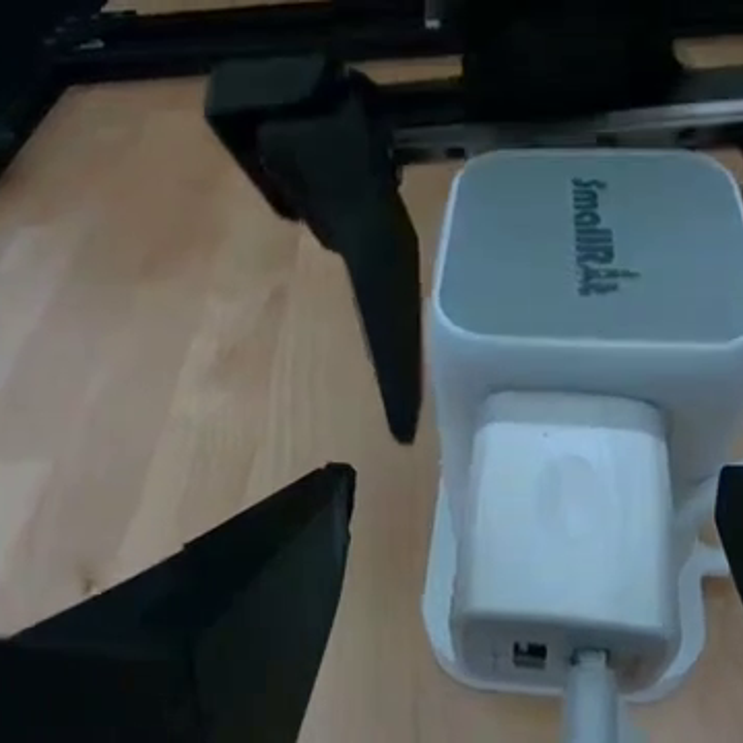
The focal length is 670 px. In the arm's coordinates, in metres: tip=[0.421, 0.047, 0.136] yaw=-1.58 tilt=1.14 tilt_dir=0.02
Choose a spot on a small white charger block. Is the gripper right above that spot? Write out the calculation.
Small white charger block: pixel (558, 514)
Where the gripper would land: (530, 495)
Error right in the image ≈ 0.003 m
Error up in the image ≈ -0.006 m
Image right, in the arm's axes = (cos(yaw), sin(yaw)) = (cos(-1.58), sin(-1.58)) = (-0.009, -1.000)
Image up, in the arm's axes = (-sin(yaw), cos(yaw)) = (1.000, -0.009)
Move = error right × image right + error up × image up = 0.003 × (-0.009, -1.000) + (-0.006) × (1.000, -0.009) = (-0.006, -0.003) m
New position = tip + move = (0.421, 0.047) + (-0.006, -0.003) = (0.415, 0.044) m
Distance to move = √((-0.006)² + (-0.003)²) = 0.007 m
Lined up (within 0.02 m)? 0.007 < 0.02, so yes
